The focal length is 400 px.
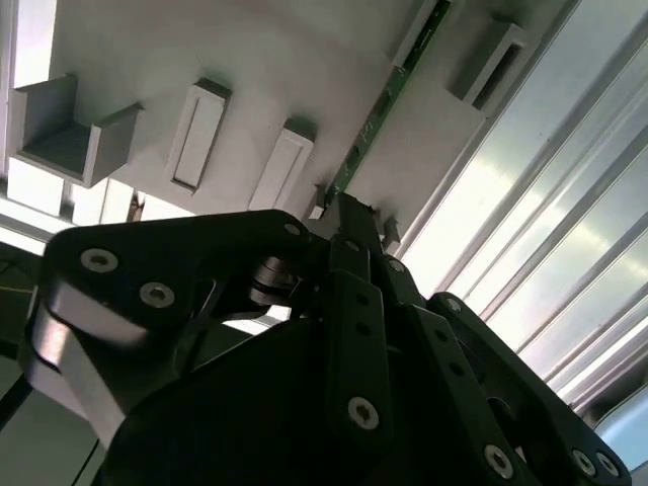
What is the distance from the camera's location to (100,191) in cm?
24.1

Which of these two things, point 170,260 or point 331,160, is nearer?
point 170,260

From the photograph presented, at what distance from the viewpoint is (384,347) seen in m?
0.084

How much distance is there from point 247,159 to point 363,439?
0.181 m

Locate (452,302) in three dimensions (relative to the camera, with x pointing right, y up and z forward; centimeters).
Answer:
(4.0, -1.9, 12.4)

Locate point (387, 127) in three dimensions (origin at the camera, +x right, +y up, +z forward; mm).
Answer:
(34, 59, 208)

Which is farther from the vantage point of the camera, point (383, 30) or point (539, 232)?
point (539, 232)

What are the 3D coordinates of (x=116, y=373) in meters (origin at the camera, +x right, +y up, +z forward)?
(-0.035, -0.023, 0.068)

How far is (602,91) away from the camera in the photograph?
0.661 feet

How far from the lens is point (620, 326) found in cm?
27.7

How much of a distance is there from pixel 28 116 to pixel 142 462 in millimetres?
186

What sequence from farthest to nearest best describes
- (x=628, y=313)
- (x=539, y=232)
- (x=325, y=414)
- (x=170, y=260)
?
(x=628, y=313)
(x=539, y=232)
(x=170, y=260)
(x=325, y=414)

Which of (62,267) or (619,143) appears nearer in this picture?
(62,267)

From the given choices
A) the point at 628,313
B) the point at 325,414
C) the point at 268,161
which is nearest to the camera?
the point at 325,414

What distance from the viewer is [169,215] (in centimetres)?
24.8

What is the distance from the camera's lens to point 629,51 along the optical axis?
0.192 metres

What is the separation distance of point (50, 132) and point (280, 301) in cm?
16.4

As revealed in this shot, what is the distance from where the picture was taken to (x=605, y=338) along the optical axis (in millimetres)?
283

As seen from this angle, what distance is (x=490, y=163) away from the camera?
0.222 m

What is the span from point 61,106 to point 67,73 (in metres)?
0.018

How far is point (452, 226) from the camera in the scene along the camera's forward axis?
0.799 ft

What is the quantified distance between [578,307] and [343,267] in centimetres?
23.4

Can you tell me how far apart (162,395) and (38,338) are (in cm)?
3.5
